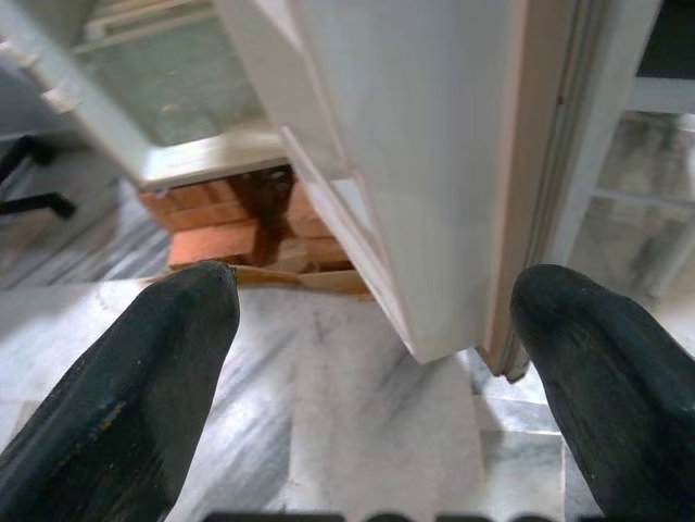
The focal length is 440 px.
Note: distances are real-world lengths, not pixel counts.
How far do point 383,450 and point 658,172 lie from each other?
742mm

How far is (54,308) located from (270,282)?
54.3 centimetres

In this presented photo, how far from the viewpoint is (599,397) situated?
0.07 metres

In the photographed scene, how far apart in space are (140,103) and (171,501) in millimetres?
836

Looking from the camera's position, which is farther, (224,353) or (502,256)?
(502,256)

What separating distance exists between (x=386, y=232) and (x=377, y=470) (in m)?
0.51

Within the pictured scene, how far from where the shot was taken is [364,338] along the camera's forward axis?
2.649 ft

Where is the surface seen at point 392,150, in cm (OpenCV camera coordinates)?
(2.5, -6.6, 26.0)

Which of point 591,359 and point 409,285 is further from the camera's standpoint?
point 409,285

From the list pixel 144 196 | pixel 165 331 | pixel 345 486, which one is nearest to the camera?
pixel 165 331

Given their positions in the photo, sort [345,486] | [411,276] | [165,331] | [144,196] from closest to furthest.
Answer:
[165,331] < [411,276] < [345,486] < [144,196]

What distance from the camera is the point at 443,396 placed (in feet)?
2.38

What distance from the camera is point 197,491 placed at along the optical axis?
740 mm

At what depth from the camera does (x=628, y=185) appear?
2.805ft

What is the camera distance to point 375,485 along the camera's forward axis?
0.68 m

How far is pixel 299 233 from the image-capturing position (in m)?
0.78

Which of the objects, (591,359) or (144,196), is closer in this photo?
(591,359)

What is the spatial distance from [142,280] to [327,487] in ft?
2.04

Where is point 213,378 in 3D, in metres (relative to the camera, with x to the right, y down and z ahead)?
(-0.028, 0.024, 0.091)

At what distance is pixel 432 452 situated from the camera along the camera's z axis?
0.69 m

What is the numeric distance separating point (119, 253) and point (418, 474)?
0.84 meters

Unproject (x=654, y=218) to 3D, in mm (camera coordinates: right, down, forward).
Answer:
(569, -83, 821)

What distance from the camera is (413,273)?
0.36 m
